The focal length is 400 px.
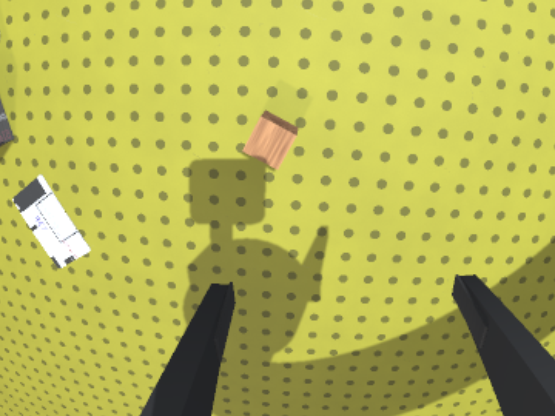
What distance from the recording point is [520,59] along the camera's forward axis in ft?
0.837

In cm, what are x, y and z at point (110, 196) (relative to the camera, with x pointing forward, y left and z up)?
(33.0, 14.6, 0.8)

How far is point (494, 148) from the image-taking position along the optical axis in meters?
0.285

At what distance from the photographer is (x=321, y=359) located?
379 mm

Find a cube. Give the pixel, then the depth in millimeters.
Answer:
[270, 139], 270 millimeters

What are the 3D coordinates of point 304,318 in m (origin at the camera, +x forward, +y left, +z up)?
(0.360, -0.024, -0.102)

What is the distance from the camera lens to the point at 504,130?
27.8 cm

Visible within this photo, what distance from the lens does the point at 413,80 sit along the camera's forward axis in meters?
0.272

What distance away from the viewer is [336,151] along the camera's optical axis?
0.298m

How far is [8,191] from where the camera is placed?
34.0 cm

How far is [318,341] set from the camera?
1.214 ft

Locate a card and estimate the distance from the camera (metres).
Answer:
[50, 222], 0.346 metres
